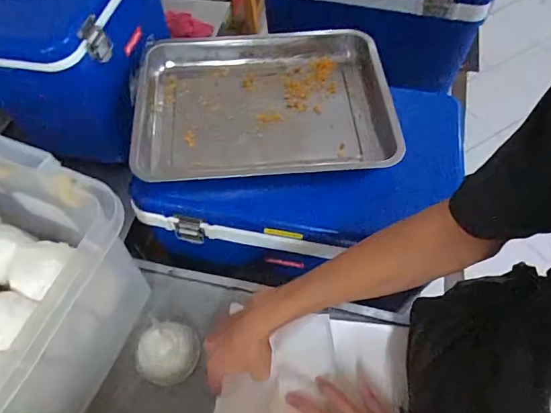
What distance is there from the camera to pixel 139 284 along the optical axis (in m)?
0.635

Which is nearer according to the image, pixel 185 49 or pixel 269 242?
pixel 269 242

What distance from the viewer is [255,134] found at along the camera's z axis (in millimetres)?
677

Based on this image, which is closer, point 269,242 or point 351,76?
point 269,242

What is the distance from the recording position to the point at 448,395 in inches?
16.78

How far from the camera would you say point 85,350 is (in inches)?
23.69

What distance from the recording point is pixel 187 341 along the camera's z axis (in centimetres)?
60.1

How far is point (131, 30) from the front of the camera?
705 mm

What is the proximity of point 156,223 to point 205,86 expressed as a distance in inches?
9.82

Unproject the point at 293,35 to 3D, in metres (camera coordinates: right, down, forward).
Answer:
(0.030, -0.295, 0.726)

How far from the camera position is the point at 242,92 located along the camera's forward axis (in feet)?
2.359

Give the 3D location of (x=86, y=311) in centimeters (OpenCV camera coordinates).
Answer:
(-27.2, 15.2, 60.0)

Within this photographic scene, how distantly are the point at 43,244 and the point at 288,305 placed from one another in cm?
33.9

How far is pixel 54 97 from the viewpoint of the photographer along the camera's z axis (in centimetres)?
65.3

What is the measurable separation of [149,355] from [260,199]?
0.270m

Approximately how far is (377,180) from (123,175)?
465mm

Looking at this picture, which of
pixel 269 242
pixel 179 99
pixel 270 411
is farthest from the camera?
pixel 179 99

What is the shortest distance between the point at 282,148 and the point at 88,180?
0.297 m

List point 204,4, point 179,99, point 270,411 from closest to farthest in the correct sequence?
point 270,411 → point 179,99 → point 204,4

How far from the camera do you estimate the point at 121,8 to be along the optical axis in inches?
26.63

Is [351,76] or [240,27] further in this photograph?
[240,27]

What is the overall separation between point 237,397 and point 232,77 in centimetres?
51.1

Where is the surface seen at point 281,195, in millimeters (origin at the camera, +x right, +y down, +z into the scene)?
(8, -17, 633)
